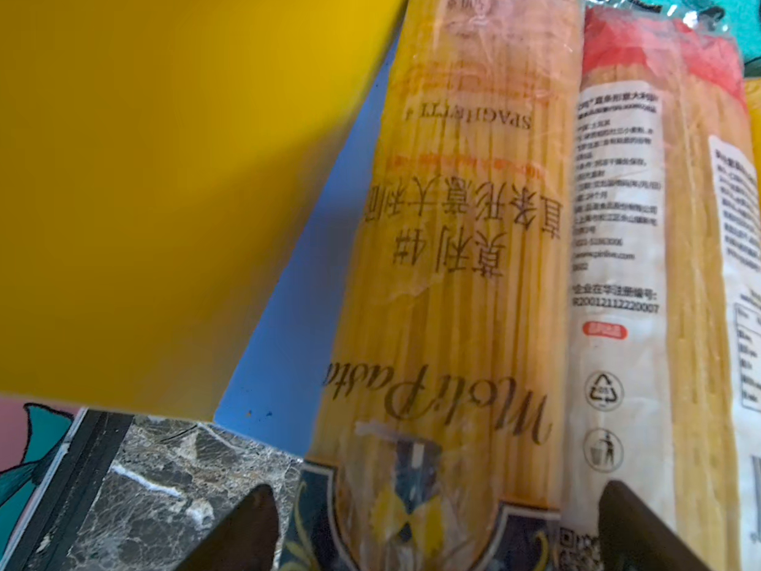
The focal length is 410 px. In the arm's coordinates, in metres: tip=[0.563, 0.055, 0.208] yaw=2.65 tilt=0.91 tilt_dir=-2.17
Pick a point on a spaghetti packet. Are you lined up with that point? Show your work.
Spaghetti packet: pixel (451, 270)
Going straight down, the gripper lands at: (437, 502)
Error right in the picture ≈ 0.005 m
Error up in the picture ≈ 0.055 m
Picture right, in the arm's axes = (cos(yaw), sin(yaw)) = (cos(2.65), sin(2.65)) = (-0.882, 0.472)
Picture up, in the arm's axes = (-sin(yaw), cos(yaw)) = (-0.472, -0.882)
Move = error right × picture right + error up × picture up = 0.005 × (-0.882, 0.472) + 0.055 × (-0.472, -0.882) = (-0.030, -0.046) m
Target = tip + move = (0.563, 0.055) + (-0.030, -0.046) = (0.533, 0.009) m
Length of the move = √((-0.030)² + (-0.046)²) = 0.055 m
Lined up (within 0.02 m)? 0.055 ≥ 0.02, so no
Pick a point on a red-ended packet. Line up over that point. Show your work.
Red-ended packet: pixel (675, 231)
Going straight down, the gripper lands at: (437, 502)
Error right in the picture ≈ 0.079 m
Error up in the picture ≈ 0.072 m
Picture right, in the arm's axes = (cos(yaw), sin(yaw)) = (cos(2.65), sin(2.65)) = (-0.882, 0.472)
Picture up, in the arm's axes = (-sin(yaw), cos(yaw)) = (-0.472, -0.882)
Move = error right × picture right + error up × picture up = 0.079 × (-0.882, 0.472) + 0.072 × (-0.472, -0.882) = (-0.104, -0.026) m
Target = tip + move = (0.563, 0.055) + (-0.104, -0.026) = (0.459, 0.029) m
Length of the move = √((-0.104)² + (-0.026)²) = 0.107 m
Lined up to begin with (within 0.02 m)? 0.107 ≥ 0.02, so no
